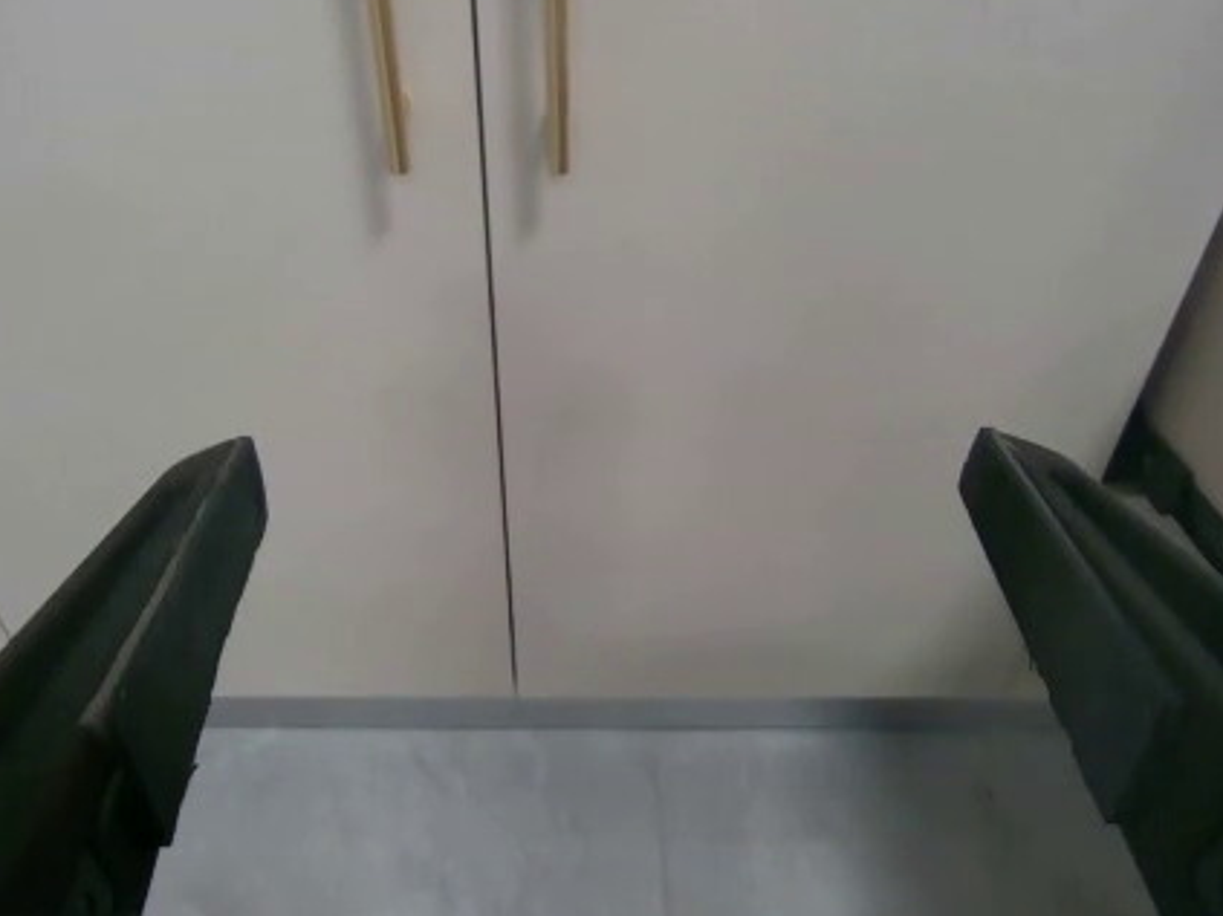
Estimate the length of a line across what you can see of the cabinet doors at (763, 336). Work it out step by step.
Real span ≈ 41.8 cm
Edges: (498, 336), (1160, 336)
Apparent span = 1160 - 498 = 662 px
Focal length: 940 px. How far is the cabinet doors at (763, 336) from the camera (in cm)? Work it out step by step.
Depth = focal length · real span / apparent span = 940 · 41.8 / 662 = 59.4 cm
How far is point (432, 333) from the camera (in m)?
0.59
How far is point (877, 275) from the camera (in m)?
0.56
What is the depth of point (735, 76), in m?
0.49
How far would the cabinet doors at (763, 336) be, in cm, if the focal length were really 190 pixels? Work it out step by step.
Depth = focal length · real span / apparent span = 190 · 41.8 / 662 = 12.0 cm
